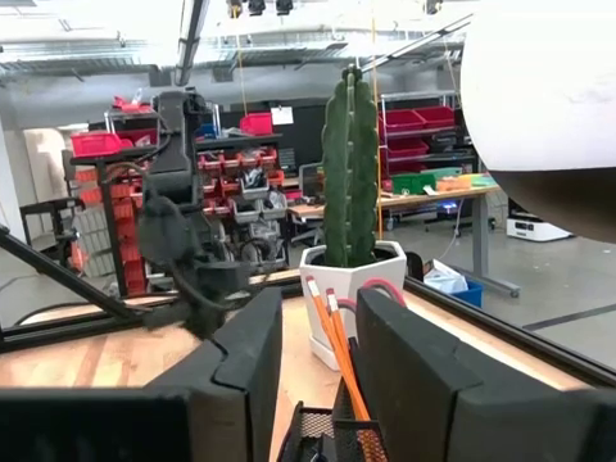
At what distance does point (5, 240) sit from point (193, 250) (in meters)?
0.344

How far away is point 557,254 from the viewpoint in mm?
3776

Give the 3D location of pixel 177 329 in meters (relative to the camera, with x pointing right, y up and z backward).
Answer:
(-0.222, -0.167, -0.689)

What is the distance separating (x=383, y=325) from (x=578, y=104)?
0.165 m

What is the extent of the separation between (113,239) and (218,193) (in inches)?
30.05

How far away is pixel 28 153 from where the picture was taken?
16.111ft

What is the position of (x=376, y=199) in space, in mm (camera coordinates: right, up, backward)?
(82, 38, -512)

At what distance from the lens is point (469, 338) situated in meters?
0.588

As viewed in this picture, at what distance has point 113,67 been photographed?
510.1cm

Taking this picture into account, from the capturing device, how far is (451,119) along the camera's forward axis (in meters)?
5.324

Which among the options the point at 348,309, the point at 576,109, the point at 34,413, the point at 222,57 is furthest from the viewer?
the point at 222,57

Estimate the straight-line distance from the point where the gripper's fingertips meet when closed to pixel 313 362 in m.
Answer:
0.471

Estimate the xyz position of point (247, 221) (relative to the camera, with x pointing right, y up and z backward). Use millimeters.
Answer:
(-354, 55, -2371)

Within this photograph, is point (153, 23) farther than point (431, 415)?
Yes

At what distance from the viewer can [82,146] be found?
97.26 inches

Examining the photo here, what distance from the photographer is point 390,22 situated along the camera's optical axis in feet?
17.594

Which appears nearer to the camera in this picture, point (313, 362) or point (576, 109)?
point (576, 109)

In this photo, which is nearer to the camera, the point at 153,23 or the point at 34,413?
the point at 34,413

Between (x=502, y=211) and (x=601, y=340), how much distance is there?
2.607 m

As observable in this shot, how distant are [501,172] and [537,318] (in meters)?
2.714

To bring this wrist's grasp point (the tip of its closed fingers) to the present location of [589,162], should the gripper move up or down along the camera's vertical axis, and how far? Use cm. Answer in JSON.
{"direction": "up", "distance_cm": 5.0}

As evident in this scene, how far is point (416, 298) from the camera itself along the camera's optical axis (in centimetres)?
74.2

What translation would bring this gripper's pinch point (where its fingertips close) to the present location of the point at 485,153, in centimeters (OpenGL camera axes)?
(10.0, 6.4, -13.9)

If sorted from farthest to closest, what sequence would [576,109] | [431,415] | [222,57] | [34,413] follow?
[222,57] → [576,109] → [431,415] → [34,413]

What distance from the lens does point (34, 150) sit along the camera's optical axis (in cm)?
490.9

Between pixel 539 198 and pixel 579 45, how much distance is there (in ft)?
0.250

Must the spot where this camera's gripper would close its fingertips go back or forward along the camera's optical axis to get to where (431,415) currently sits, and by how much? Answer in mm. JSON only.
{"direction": "back", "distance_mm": 43}
